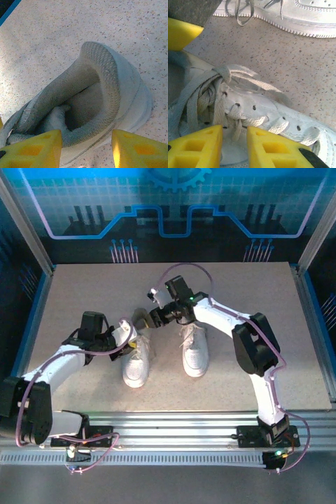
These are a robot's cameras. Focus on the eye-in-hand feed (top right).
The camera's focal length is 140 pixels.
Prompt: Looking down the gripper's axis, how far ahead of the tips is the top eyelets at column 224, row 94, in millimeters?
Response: The top eyelets at column 224, row 94 is 12 millimeters ahead.

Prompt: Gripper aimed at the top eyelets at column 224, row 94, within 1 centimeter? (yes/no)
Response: no

